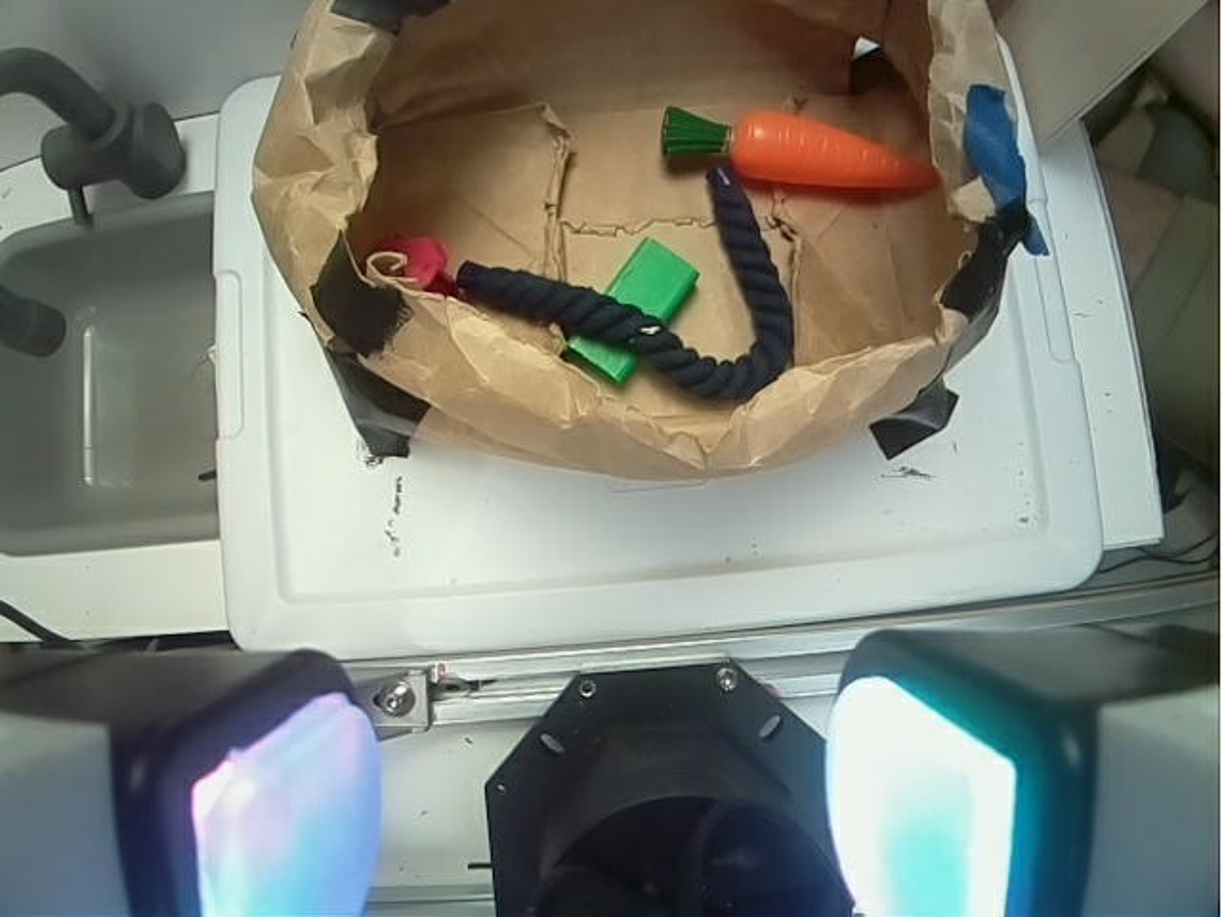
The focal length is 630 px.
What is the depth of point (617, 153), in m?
0.31
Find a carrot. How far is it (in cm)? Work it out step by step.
Position in the image: (770, 144)
Opposite edges: (795, 181), (805, 119)
Size in the image = √((805 - 795)² + (181 - 119)²) = 63 px
Real size ≈ 2.7 cm
Distance = focal length · real size / size in the image = 630 · 2.7 / 63 = 27.0 cm
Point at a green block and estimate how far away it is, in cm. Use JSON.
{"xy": [655, 277], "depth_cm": 28.1}
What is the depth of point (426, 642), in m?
0.29
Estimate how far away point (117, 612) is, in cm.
33.1
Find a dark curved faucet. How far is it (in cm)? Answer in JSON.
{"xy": [107, 142], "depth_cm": 30.4}
